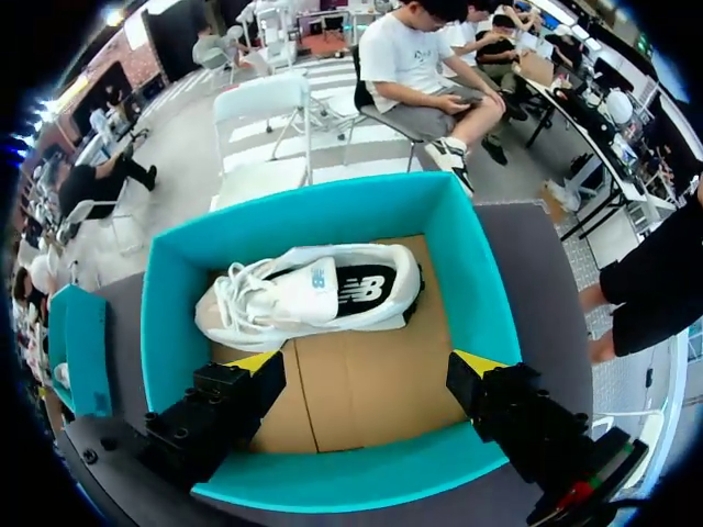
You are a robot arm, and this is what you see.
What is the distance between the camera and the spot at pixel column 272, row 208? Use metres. 0.221 metres
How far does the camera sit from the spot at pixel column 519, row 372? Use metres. 0.070 metres
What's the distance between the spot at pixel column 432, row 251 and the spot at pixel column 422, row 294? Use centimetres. 6.4 centimetres
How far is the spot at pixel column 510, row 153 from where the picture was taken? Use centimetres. 156.9 centimetres
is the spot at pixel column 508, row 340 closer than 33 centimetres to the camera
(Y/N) Y
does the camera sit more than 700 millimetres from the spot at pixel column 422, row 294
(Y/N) N
